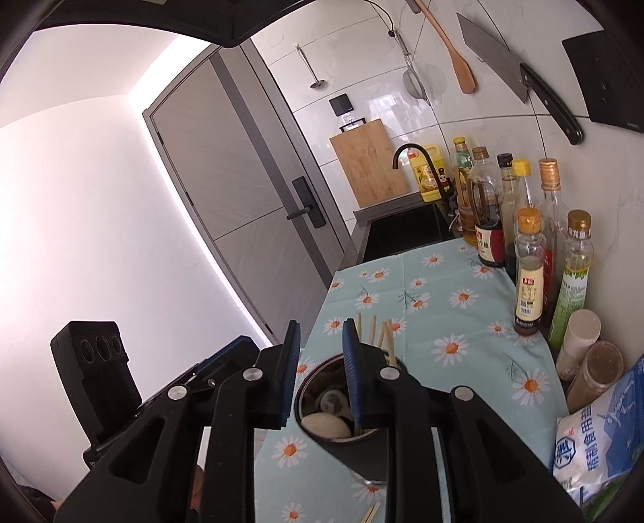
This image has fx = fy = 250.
Which is farther away in this picture, pixel (182, 137) or pixel (255, 94)?
(a) pixel (182, 137) (b) pixel (255, 94)
=> (a)
Is pixel (527, 246) at a shallower depth than pixel (376, 69)?
(a) Yes (b) No
=> (a)
how far away is pixel (329, 167) from the camera in this shot
(a) 235.2 cm (b) 494.7 cm (c) 53.1 cm (d) 111.8 cm
=> (d)
Checking: how far is pixel (329, 167) from pixel (376, 69)?
(a) 54.1 cm (b) 78.5 cm (c) 113.7 cm
=> (a)
Can you tell how far pixel (468, 115) is from the camera?
(a) 74.4 cm (b) 30.8 cm (c) 47.9 cm (d) 19.8 cm
=> (c)
Tell me the distance between pixel (182, 137) and pixel (468, 115).
(a) 150.3 cm (b) 38.8 cm (c) 295.5 cm (d) 76.4 cm
=> (a)
